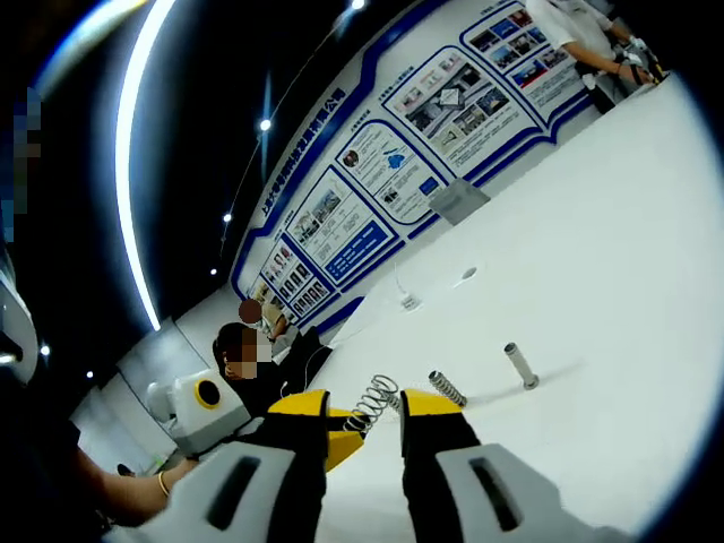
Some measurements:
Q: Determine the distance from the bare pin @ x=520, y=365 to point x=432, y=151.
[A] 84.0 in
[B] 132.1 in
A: [A] 84.0 in
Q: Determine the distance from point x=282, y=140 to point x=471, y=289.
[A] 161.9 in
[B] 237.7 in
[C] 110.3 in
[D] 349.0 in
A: [C] 110.3 in
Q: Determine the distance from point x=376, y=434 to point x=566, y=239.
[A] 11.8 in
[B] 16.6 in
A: [B] 16.6 in
